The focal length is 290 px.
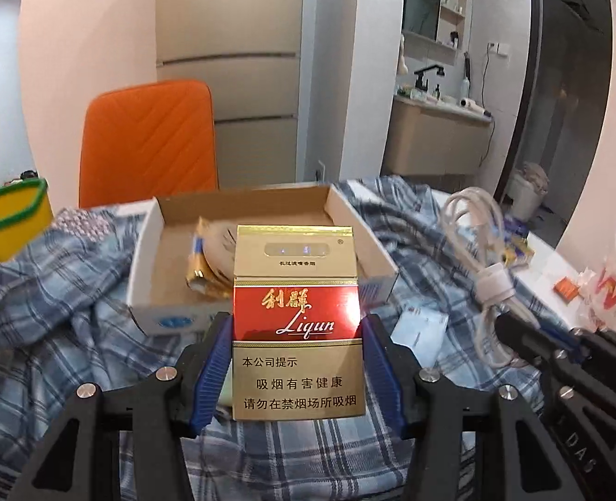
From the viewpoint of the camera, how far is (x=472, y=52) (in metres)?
1.441

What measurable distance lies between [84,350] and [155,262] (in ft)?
0.426

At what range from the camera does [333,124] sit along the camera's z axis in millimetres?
1268

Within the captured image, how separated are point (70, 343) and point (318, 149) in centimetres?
147.2

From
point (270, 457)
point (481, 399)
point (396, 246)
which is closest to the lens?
point (481, 399)

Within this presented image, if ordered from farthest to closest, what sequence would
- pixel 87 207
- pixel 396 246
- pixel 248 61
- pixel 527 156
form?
1. pixel 527 156
2. pixel 248 61
3. pixel 87 207
4. pixel 396 246

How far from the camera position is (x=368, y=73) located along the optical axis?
1042 mm

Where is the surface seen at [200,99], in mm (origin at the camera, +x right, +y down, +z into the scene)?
(-221, -315, 505)

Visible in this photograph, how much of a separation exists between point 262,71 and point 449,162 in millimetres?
1190

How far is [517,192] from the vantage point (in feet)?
5.963

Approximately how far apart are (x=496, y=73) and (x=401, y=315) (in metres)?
2.047

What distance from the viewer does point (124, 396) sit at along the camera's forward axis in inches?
2.62

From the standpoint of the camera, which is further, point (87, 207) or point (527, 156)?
point (527, 156)

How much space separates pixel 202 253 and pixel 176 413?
19.5 cm

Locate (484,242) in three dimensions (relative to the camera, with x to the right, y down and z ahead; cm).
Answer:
(11.2, -0.5, 15.6)

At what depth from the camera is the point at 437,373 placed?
80 mm

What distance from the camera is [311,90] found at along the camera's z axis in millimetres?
1425

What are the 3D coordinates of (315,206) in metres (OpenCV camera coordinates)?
(0.010, -0.061, 0.394)

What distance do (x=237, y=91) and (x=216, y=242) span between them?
2.773 ft

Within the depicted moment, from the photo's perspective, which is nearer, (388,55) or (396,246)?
(396,246)

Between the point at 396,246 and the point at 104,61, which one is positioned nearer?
the point at 396,246

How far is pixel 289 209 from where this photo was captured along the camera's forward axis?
15.15 inches

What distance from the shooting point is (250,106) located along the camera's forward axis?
91.6cm
